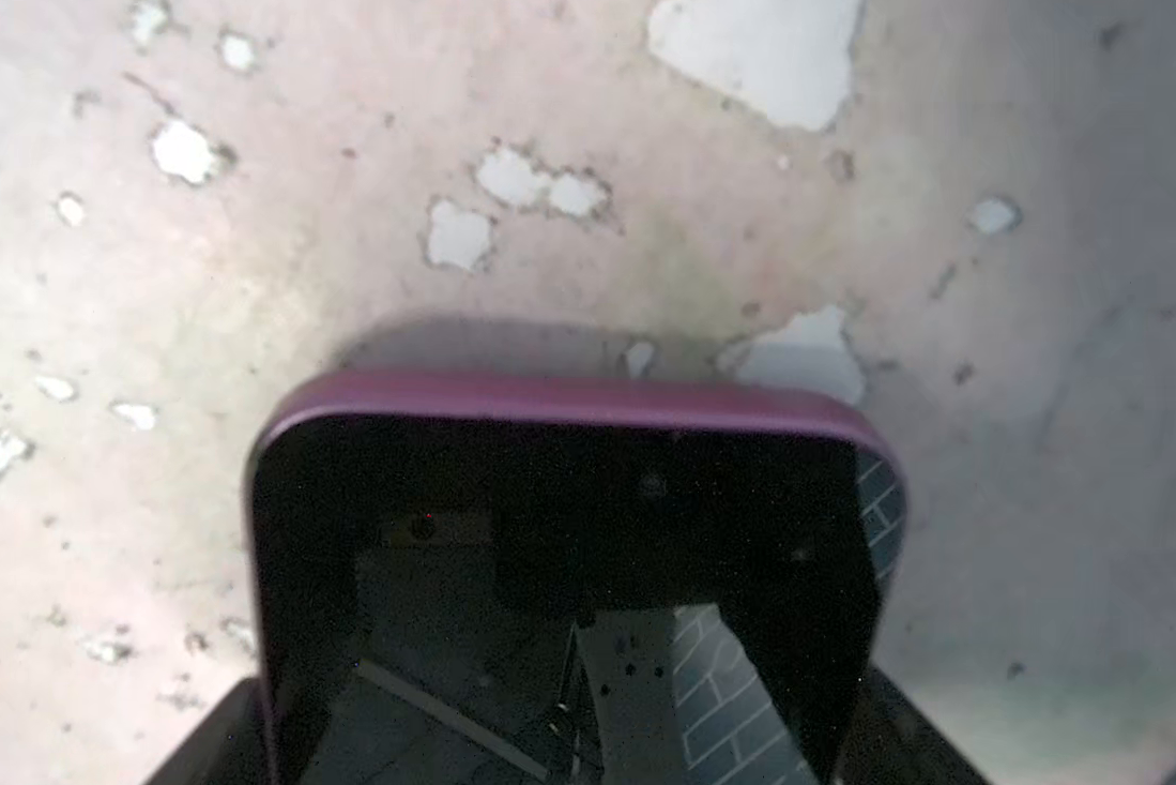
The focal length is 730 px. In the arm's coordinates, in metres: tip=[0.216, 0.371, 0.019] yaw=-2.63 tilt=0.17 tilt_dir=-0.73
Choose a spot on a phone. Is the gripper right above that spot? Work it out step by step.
Phone: pixel (574, 578)
Going straight down, the gripper lands at: (536, 710)
Error right in the picture ~ 0.005 m
Error up in the picture ~ 0.023 m
Picture right, in the arm's axes = (cos(yaw), sin(yaw)) = (cos(-2.63), sin(-2.63)) = (-0.872, -0.490)
Picture up, in the arm's axes = (-sin(yaw), cos(yaw)) = (0.490, -0.872)
Move = error right * picture right + error up * picture up = 0.005 * (-0.872, -0.490) + 0.023 * (0.490, -0.872) = (0.007, -0.023) m
New position = tip + move = (0.216, 0.371) + (0.007, -0.023) = (0.223, 0.348) m
Length of the move = sqrt(0.007**2 + (-0.023)**2) = 0.024 m
Lined up (within 0.02 m)? 0.024 >= 0.02, so no
